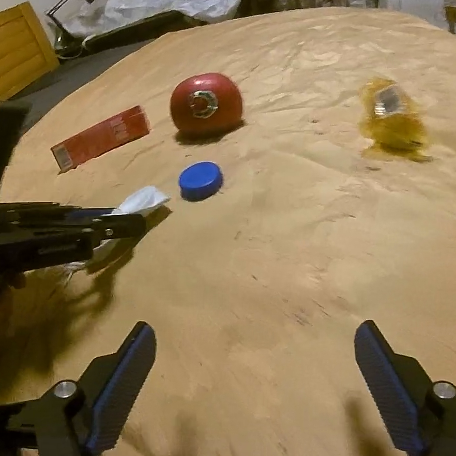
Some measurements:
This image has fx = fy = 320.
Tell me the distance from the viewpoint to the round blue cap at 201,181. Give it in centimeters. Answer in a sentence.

The camera is separated from the round blue cap at 201,181 by 23.7 cm.

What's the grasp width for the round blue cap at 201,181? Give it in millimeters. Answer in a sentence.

The real-world width of the round blue cap at 201,181 is close to 34 mm.

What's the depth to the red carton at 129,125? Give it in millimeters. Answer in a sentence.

The red carton at 129,125 lies at roughly 321 mm from the camera.

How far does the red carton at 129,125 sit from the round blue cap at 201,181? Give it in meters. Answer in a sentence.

The Euclidean distance from the round blue cap at 201,181 to the red carton at 129,125 measures 0.154 m.

